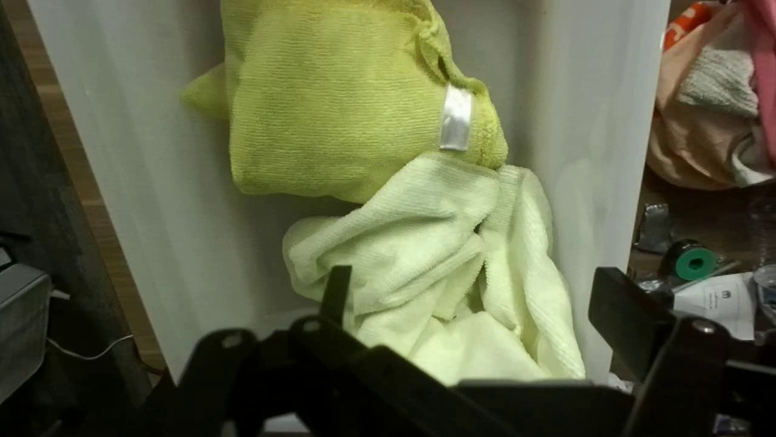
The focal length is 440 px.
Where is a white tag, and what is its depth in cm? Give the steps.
Position in the image: (456, 118)
Edges: (453, 149), (460, 89)
Apparent size = √((460 − 453)² + (149 − 89)²) = 60 px
True size ≈ 3.5 cm
Distance = focal length × true size ÷ apparent size = 440 × 3.5 ÷ 60 = 25.7 cm
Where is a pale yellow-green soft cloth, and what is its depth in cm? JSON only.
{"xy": [424, 243], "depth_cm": 27.5}
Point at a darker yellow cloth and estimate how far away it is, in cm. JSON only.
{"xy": [339, 102], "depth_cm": 24.8}
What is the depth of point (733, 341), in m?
0.113
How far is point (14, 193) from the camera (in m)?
1.524
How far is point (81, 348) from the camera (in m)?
1.814
